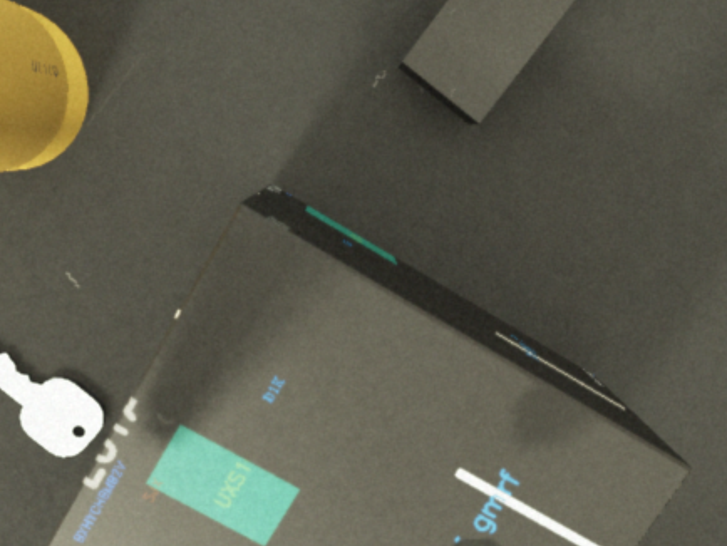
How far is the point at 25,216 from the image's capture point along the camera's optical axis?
212mm

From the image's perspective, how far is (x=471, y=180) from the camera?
8.39 inches

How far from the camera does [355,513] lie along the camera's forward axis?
15.8 centimetres

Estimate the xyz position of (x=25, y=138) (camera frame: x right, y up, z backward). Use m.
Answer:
(-0.076, 0.030, -0.177)

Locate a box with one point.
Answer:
[335,479]

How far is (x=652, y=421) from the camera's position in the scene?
226 mm

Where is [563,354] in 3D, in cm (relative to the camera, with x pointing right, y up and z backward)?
(5.7, -2.3, -22.2)

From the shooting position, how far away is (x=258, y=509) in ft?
0.515

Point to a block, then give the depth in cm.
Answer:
(508, 4), 19.0 cm

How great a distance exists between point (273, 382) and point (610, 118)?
120 millimetres

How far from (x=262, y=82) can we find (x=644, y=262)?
11.5cm

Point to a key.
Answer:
(46, 402)

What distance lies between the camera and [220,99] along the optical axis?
0.208 m

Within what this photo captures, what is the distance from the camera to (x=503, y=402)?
0.154m

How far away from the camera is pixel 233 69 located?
0.207 m

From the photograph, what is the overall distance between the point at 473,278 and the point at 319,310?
78 mm
